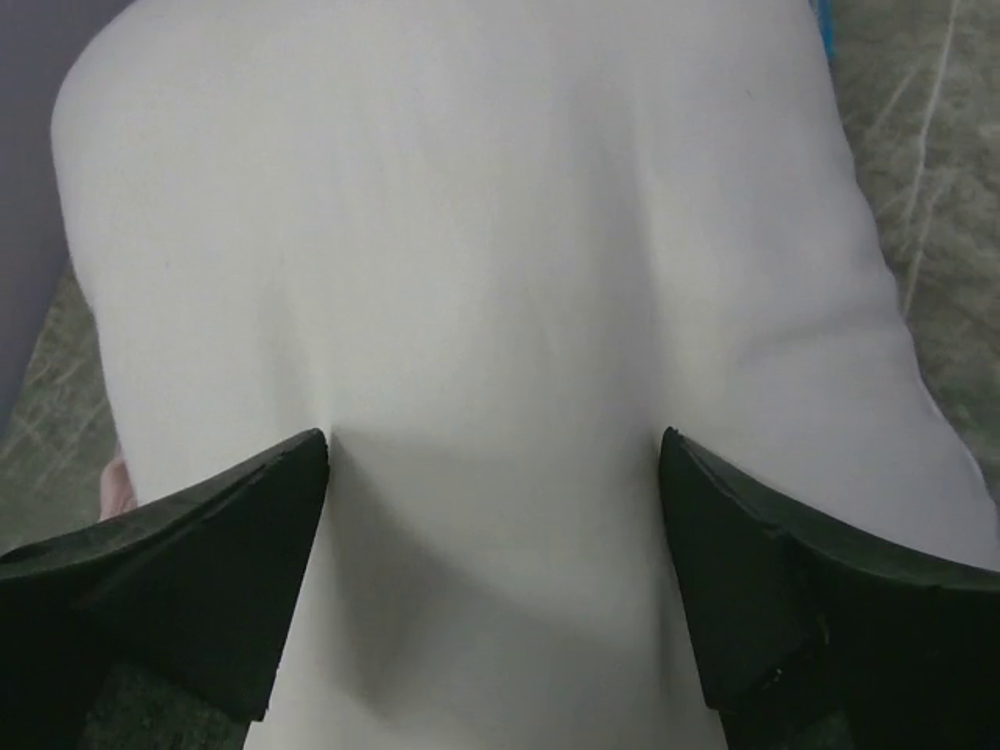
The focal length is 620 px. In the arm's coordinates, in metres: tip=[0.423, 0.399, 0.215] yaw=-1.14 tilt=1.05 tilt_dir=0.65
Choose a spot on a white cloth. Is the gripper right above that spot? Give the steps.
White cloth: pixel (471, 233)
Spot straight below the gripper: (490, 448)
Error right in the image ~ -0.004 m
Error up in the image ~ 0.054 m
Image right, in the arm's axes = (cos(yaw), sin(yaw)) = (cos(-1.14), sin(-1.14)) = (0.418, -0.909)
Image up, in the arm's axes = (-sin(yaw), cos(yaw)) = (0.909, 0.418)
Move = error right * image right + error up * image up = -0.004 * (0.418, -0.909) + 0.054 * (0.909, 0.418) = (0.047, 0.026) m
Target = tip + move = (0.423, 0.399) + (0.047, 0.026) = (0.470, 0.425) m
Length of the move = sqrt(0.047**2 + 0.026**2) = 0.054 m
Lined up (within 0.02 m)? 0.054 >= 0.02, so no
